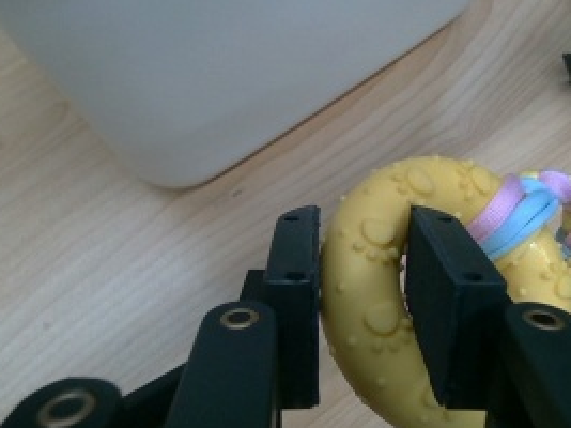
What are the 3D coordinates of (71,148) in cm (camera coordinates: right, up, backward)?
(-12.3, 3.8, -27.8)

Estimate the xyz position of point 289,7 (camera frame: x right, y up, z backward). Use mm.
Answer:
(2, 81, -183)

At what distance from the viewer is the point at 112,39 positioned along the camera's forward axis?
5.75 inches

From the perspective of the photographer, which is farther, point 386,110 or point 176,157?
point 386,110

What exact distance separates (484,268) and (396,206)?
0.113ft

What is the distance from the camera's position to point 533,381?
59 mm

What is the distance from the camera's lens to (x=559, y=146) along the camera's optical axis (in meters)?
0.263

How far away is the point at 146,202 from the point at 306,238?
18.9 centimetres

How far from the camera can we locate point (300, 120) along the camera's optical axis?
0.262m

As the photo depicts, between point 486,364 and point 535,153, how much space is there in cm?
22.6

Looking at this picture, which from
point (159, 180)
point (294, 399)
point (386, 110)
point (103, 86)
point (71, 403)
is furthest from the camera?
point (386, 110)

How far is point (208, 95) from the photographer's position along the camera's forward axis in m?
0.195

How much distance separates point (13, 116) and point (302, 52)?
18.7 cm

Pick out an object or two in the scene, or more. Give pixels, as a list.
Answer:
- yellow knobbly ring toy [390, 307]

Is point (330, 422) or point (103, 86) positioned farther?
point (330, 422)

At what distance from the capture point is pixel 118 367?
0.231m

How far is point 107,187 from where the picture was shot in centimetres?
26.8

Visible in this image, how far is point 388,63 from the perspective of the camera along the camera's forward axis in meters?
0.275
